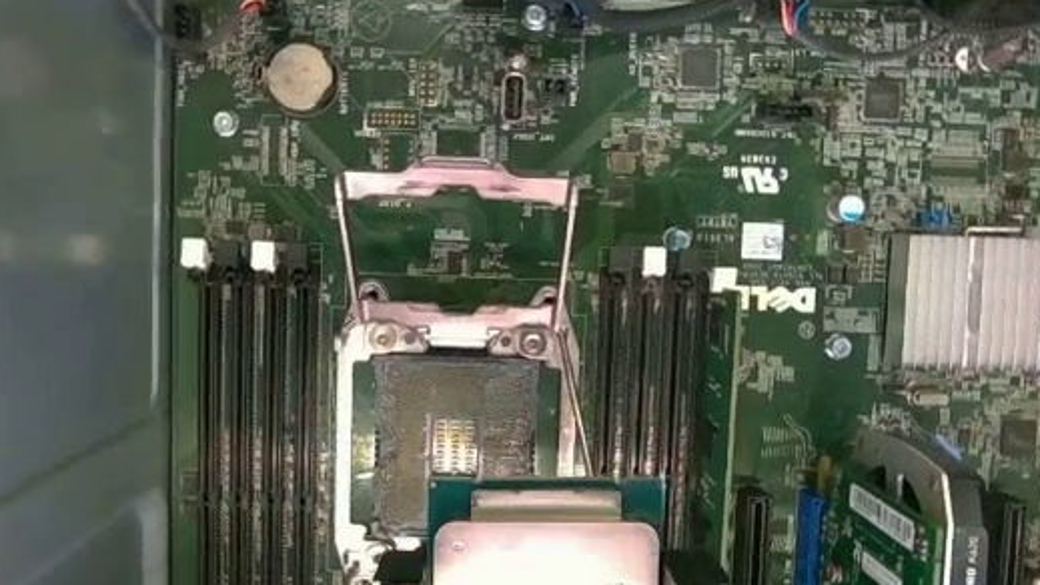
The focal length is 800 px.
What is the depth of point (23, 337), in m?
0.18
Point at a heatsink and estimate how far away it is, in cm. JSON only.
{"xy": [964, 295], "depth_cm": 24.5}
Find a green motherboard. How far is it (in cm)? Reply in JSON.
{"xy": [764, 181], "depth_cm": 25.2}
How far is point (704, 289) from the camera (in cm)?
24.4
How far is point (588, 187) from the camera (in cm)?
25.2
